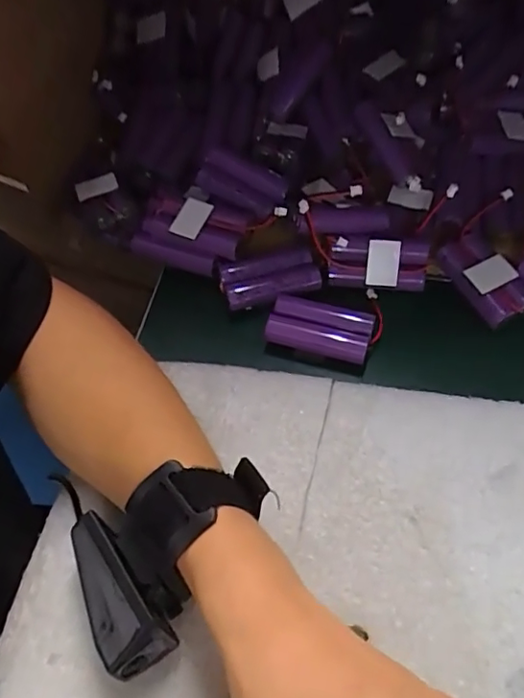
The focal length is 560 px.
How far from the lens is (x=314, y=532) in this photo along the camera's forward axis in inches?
11.28

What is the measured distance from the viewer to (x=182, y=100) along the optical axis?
449 millimetres

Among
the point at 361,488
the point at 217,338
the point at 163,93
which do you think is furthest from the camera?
the point at 163,93

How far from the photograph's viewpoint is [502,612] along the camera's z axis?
259 mm

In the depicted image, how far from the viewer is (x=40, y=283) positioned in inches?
12.42

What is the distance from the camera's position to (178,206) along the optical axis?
0.392 meters

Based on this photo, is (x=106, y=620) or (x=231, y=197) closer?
(x=106, y=620)

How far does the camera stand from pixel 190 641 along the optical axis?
25.9 centimetres

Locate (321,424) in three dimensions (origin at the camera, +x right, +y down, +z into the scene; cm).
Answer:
(3.4, 4.4, 32.2)

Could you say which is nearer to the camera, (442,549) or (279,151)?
(442,549)

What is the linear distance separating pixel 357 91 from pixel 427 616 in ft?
1.175

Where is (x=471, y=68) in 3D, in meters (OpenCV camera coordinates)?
(0.161, -0.216, 0.428)

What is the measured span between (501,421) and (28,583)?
0.878 ft

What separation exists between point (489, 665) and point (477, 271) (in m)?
0.226

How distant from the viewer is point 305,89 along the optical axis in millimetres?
443

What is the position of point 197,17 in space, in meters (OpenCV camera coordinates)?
(-0.054, -0.276, 0.462)

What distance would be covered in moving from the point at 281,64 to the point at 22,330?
306 millimetres

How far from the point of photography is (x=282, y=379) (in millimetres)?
343

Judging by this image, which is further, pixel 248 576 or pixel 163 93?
pixel 163 93

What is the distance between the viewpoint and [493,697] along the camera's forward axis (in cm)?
24.2

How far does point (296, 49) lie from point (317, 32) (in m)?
0.039

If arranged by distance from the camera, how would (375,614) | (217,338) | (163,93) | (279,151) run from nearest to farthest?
(375,614) < (217,338) < (279,151) < (163,93)

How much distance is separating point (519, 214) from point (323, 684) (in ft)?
1.081
